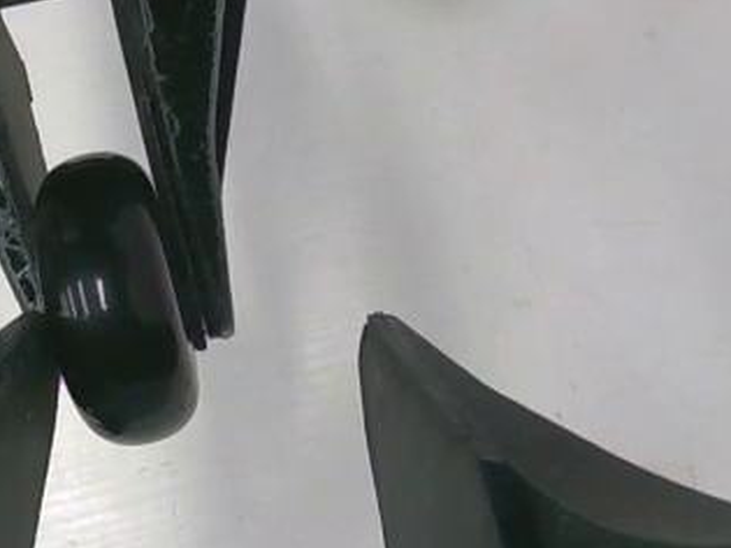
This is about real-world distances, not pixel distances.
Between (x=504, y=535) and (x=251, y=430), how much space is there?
275 millimetres

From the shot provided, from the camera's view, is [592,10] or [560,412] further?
[592,10]

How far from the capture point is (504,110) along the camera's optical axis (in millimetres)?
371

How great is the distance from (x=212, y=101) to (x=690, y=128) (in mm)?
275

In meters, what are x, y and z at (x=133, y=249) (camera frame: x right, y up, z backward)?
(-0.036, 0.004, -0.137)

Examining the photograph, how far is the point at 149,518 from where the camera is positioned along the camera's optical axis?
34.3 cm

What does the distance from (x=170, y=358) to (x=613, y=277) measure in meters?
0.255

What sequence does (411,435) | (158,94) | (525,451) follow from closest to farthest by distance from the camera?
(525,451) < (411,435) < (158,94)

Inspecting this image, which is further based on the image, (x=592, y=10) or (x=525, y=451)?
(x=592, y=10)

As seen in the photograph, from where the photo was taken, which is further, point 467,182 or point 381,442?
point 467,182

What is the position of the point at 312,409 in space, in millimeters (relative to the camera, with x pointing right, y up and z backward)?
(-21, -52, -351)

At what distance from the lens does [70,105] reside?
0.367 meters

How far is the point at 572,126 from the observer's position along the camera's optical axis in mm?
371

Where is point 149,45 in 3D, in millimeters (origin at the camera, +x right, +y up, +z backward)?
(-33, 35, -134)

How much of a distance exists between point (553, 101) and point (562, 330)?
0.091 meters

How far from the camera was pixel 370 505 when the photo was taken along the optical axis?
0.346 metres

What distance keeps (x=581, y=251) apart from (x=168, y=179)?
0.244 m

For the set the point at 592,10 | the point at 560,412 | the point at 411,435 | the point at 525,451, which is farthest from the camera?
the point at 592,10

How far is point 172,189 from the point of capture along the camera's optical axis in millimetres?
148

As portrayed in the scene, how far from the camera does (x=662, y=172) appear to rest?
0.369m

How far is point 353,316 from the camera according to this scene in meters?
0.357

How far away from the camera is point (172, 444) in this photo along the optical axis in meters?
0.347
